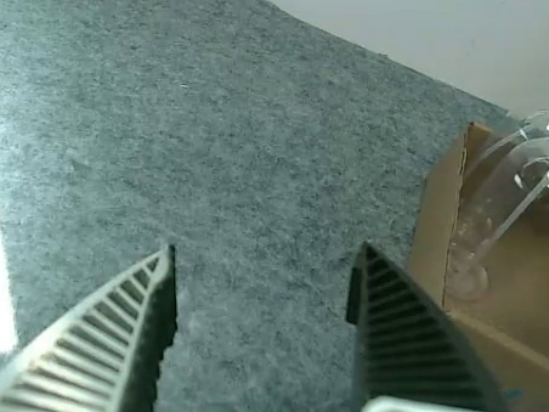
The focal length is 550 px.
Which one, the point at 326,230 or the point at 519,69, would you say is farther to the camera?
the point at 519,69

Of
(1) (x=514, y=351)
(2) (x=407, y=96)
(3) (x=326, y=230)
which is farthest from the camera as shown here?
(2) (x=407, y=96)

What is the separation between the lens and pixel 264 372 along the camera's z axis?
27.9 centimetres

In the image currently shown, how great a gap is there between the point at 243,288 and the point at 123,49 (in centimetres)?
21.3

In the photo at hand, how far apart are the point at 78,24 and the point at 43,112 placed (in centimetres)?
9.8

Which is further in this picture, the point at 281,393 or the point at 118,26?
the point at 118,26

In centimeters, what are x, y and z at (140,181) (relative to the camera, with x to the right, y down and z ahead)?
(-8.2, -1.5, 33.1)

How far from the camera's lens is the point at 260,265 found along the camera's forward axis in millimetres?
318

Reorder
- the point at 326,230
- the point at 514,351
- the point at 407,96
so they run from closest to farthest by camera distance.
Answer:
the point at 514,351
the point at 326,230
the point at 407,96

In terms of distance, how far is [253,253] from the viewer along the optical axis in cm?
32.3

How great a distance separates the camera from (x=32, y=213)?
0.292 m

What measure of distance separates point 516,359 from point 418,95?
274mm

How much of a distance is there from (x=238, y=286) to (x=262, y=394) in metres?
0.058

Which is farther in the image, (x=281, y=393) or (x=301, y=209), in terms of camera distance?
(x=301, y=209)

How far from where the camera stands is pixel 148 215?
1.039ft

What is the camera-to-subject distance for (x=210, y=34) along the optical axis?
440mm

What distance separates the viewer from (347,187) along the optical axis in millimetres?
387

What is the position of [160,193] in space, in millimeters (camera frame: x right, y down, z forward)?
(-69, -7, 330)

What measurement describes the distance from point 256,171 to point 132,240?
0.102 m

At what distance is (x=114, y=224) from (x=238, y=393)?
4.47 inches

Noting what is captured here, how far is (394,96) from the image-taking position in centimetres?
46.4

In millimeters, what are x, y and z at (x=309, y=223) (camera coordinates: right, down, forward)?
(22, 11, 353)

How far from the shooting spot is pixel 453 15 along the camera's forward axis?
505 mm
